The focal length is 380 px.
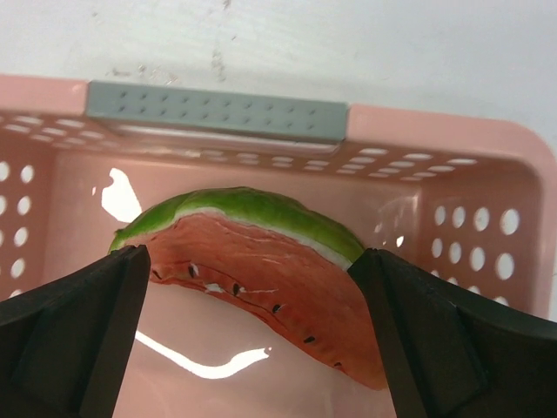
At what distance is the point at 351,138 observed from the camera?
0.113 metres

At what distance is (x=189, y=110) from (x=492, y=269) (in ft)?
0.390

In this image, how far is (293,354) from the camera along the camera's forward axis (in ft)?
0.639

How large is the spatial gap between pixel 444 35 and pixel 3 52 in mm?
229

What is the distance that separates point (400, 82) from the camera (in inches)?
7.63

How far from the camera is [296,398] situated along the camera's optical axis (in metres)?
0.195

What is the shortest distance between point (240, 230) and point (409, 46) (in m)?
0.133

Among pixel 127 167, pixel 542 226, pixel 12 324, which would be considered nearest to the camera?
pixel 12 324

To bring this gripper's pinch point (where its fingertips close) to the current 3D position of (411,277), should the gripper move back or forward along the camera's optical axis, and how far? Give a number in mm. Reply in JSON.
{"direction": "back", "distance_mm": 41}

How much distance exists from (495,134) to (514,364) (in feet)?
0.245

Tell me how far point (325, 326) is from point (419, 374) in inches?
1.80

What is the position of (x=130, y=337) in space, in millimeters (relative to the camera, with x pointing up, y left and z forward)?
(-45, 52, 131)

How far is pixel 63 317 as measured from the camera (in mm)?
84

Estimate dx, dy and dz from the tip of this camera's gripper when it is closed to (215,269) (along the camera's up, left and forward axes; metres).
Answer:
(-0.005, 0.014, -0.009)

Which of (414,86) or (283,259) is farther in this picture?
(414,86)

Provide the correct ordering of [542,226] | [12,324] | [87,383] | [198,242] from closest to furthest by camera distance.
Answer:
1. [12,324]
2. [87,383]
3. [542,226]
4. [198,242]

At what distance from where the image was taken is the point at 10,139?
0.151 metres

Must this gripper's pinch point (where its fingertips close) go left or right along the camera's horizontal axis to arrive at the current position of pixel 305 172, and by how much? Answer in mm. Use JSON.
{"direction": "right", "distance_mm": 23}

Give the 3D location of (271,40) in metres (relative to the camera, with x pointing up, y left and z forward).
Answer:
(0.086, 0.004, 0.192)

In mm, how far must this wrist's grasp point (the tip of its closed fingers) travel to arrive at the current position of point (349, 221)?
64

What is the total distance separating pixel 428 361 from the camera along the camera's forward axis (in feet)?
0.312

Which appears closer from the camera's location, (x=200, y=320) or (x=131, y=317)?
(x=131, y=317)

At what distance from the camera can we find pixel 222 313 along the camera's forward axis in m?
0.194

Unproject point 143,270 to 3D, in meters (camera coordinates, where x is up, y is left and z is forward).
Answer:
(-0.024, 0.052, 0.142)

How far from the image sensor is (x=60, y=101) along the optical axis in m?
0.112

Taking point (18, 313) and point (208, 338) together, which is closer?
point (18, 313)

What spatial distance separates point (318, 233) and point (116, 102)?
82mm
